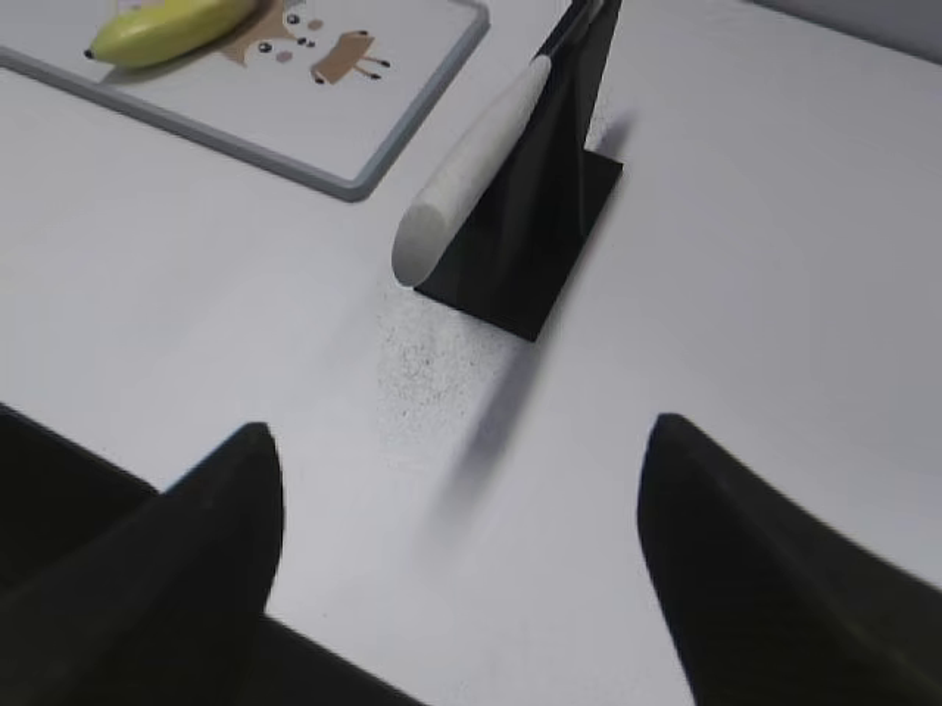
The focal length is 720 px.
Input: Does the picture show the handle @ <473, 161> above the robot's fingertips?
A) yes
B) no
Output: A
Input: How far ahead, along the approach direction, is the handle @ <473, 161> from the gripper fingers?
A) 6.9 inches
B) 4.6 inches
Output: A
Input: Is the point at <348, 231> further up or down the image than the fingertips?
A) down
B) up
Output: B
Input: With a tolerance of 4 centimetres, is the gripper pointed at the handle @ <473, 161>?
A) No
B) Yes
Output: B
